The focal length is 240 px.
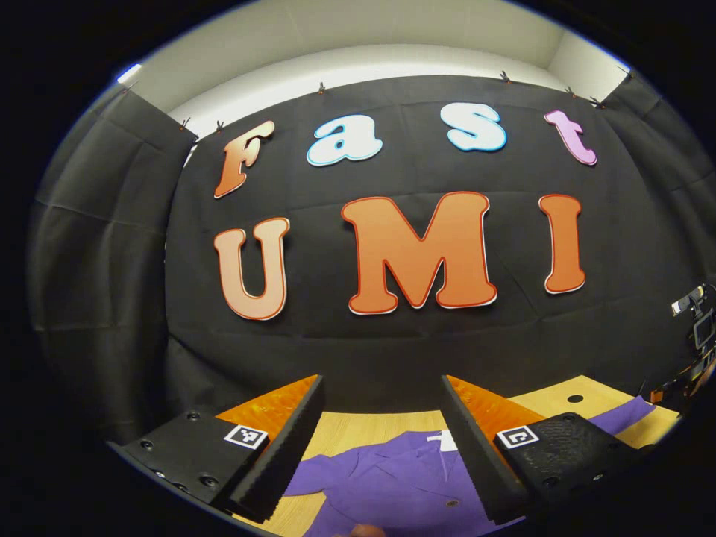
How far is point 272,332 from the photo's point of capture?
2.295 feet

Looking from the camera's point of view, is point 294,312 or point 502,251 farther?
point 294,312

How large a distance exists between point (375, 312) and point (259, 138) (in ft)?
2.803

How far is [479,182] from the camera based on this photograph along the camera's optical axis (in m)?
0.559

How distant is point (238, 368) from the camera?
738mm

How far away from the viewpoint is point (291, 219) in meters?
0.685

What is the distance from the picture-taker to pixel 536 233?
0.519 m

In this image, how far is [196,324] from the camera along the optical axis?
77.6 cm

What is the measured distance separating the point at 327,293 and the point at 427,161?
0.512 m

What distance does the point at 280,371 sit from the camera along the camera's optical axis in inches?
27.67

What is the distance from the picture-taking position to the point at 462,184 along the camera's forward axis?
57.2cm

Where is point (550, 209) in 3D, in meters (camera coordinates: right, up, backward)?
(0.551, 0.203, -0.505)

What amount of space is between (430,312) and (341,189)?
457 millimetres

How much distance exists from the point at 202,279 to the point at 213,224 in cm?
24.1

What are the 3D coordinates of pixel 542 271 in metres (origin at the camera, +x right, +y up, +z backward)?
(0.506, -0.004, -0.515)

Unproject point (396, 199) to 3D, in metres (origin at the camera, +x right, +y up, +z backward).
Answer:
(0.100, 0.210, -0.608)

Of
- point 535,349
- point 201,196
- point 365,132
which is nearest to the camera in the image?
point 535,349

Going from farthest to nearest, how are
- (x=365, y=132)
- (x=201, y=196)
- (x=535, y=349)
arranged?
1. (x=201, y=196)
2. (x=365, y=132)
3. (x=535, y=349)

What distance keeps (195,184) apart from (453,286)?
3.695 ft

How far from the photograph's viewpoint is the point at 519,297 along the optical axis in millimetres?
531

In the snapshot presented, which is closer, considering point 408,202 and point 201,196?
point 408,202

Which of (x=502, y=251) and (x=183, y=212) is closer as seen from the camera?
(x=502, y=251)

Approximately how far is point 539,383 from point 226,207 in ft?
4.303
